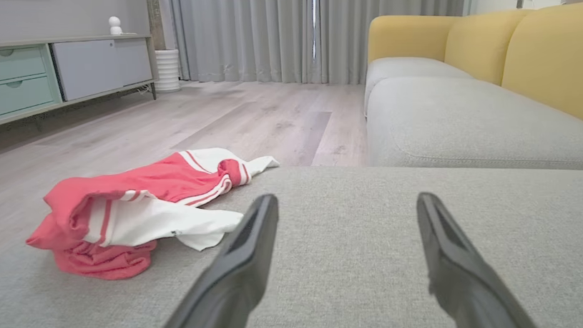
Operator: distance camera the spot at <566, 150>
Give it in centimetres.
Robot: 61.5
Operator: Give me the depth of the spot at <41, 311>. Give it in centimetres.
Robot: 27.7
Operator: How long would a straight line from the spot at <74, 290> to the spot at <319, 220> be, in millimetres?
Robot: 210
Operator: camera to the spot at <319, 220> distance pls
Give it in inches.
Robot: 13.8
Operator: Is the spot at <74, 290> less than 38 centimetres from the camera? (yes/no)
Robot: Yes.
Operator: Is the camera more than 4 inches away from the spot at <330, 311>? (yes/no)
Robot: Yes.
